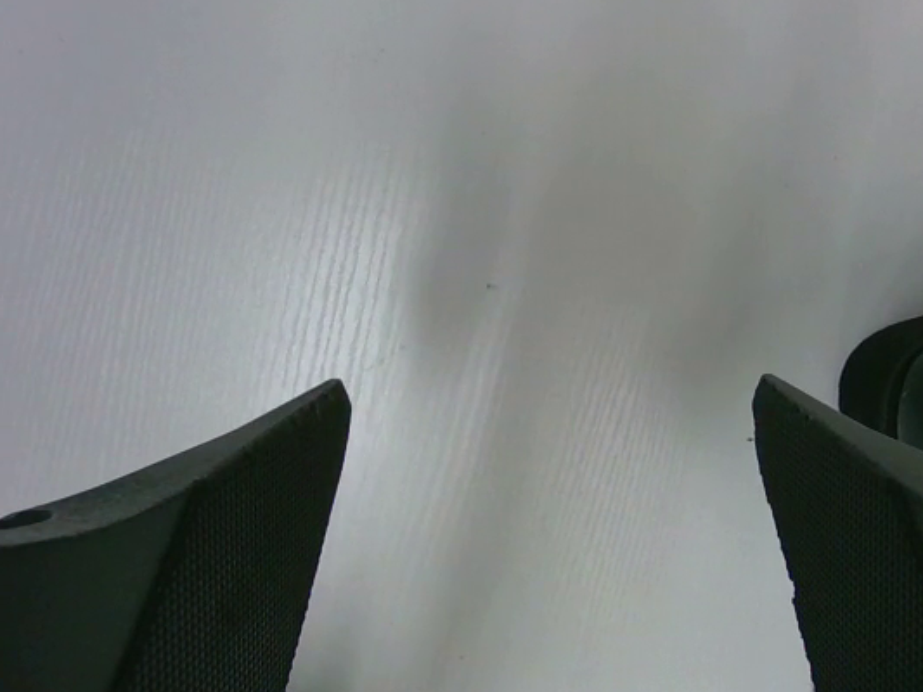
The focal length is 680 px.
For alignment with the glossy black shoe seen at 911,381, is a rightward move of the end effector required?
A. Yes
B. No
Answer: A
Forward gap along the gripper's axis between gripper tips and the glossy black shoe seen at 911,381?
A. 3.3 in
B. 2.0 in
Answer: A
